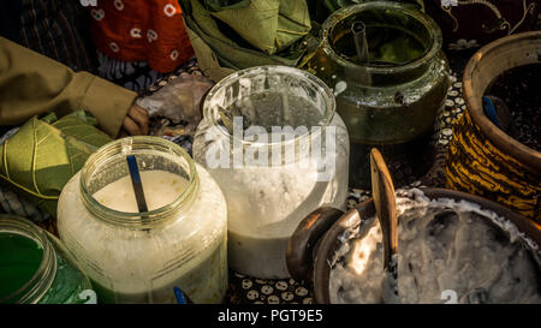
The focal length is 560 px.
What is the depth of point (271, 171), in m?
0.742
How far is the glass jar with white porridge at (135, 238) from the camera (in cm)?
65.5
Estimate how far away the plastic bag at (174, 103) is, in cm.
102.3
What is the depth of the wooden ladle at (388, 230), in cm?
62.2
